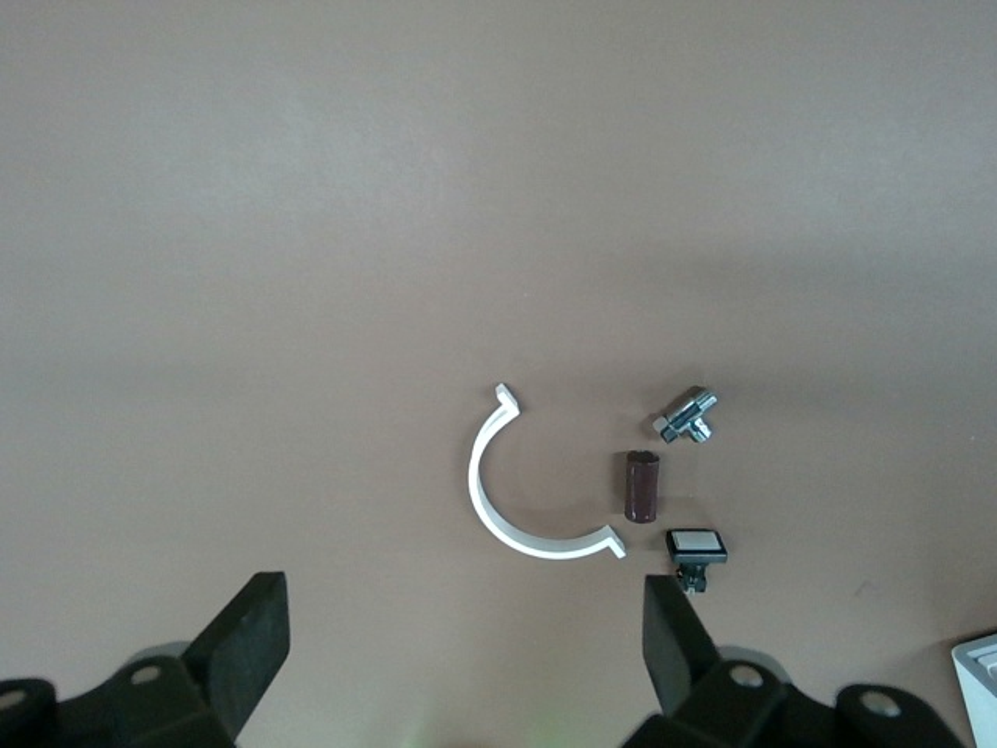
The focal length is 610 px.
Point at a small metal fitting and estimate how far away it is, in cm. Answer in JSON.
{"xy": [683, 419], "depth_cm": 53.2}
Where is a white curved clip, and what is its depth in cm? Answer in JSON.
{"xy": [527, 544], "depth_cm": 57.3}
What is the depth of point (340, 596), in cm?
61.9
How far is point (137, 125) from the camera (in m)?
0.50
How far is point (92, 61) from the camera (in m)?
0.49
